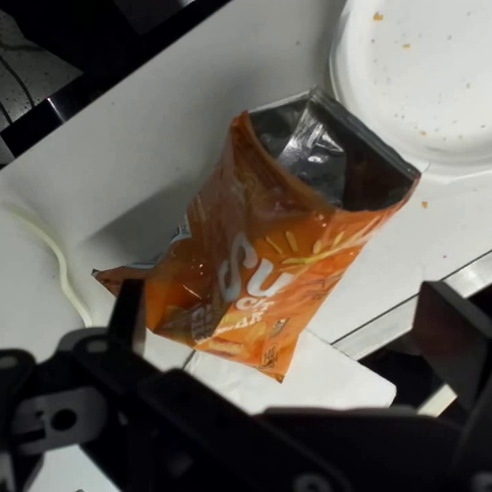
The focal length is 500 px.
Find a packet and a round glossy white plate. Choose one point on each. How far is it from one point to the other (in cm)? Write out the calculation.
Packet: pixel (279, 180), depth: about 19.0 cm
Round glossy white plate: pixel (473, 77), depth: about 27.6 cm
Gap in the image plane: about 14.1 cm
Depth gap = 27.6 - 19.0 = 8.6 cm
Distance = sqrt(gap in the image plane^2 + depth gap^2) = sqrt(14.1^2 + 8.6^2) = 16.5 cm
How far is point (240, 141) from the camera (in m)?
0.208
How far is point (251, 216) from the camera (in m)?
0.201
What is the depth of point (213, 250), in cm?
24.2
